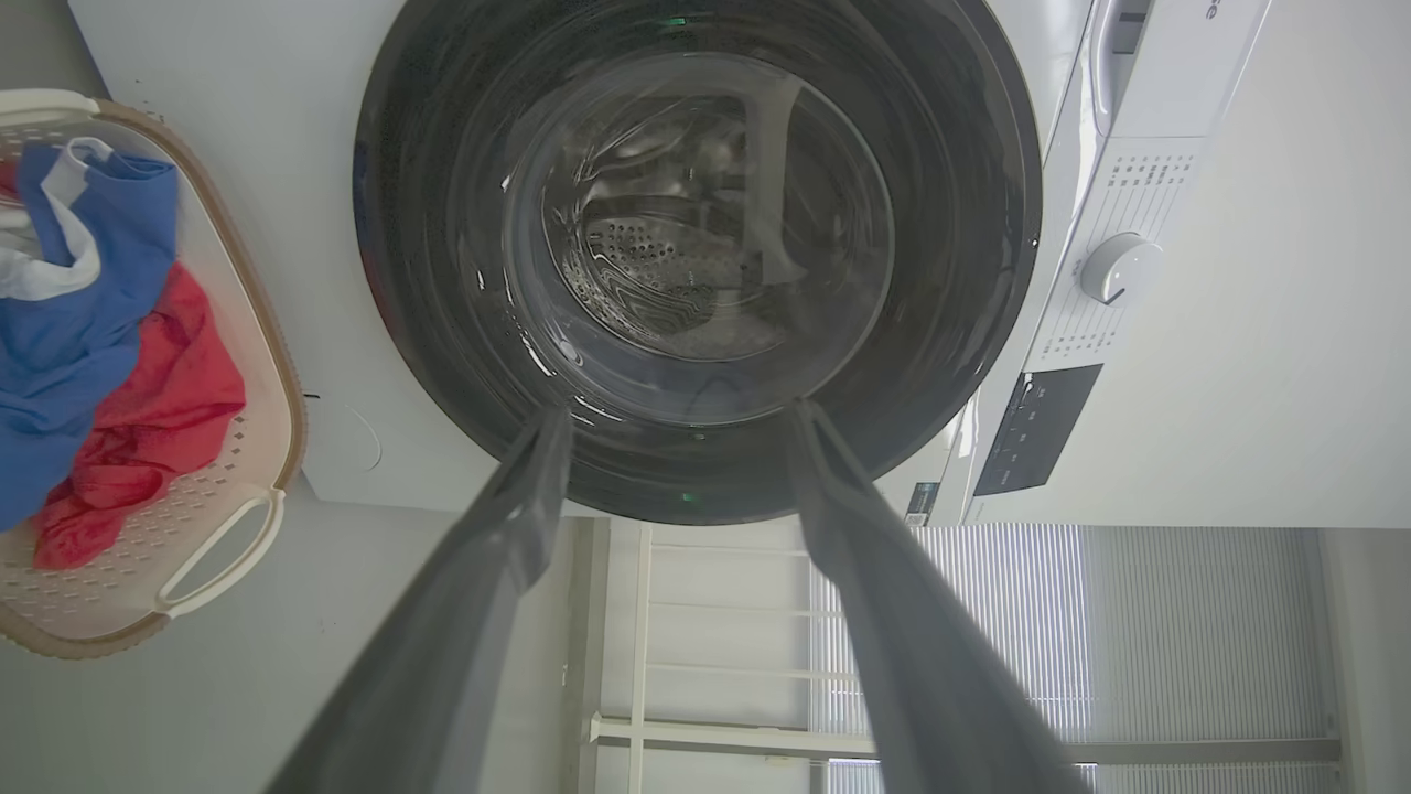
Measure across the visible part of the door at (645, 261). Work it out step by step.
Actual span: about 49.0 cm
Endpoints: (364, 261), (1033, 261)
Apparent span = 1033 - 364 = 669 px
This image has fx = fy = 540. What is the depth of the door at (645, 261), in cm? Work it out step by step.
Distance from the camera = focal length * actual span / apparent span = 540 * 49.0 / 669 = 39.6 cm
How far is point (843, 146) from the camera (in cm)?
38.9
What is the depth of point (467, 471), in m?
0.583
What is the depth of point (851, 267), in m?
0.436
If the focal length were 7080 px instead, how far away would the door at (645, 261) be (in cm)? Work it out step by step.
Distance from the camera = focal length * actual span / apparent span = 7080 * 49.0 / 669 = 518.6 cm
